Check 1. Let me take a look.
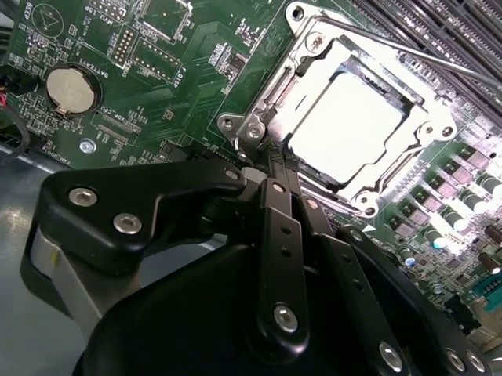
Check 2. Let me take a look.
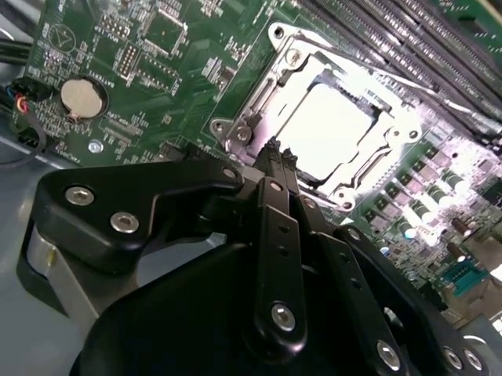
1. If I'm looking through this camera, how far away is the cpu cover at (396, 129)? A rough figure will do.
about 17 cm
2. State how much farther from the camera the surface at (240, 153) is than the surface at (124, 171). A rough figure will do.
about 9 cm
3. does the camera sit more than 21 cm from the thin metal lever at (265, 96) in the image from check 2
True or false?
false
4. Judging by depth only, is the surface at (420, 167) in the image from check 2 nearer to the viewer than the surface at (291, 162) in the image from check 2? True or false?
false
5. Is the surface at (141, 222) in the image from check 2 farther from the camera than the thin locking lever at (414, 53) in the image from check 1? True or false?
false
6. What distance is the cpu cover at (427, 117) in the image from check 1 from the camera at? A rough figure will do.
about 15 cm
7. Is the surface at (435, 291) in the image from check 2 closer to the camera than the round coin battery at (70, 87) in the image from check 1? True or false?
false
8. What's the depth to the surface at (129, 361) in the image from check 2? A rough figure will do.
about 5 cm
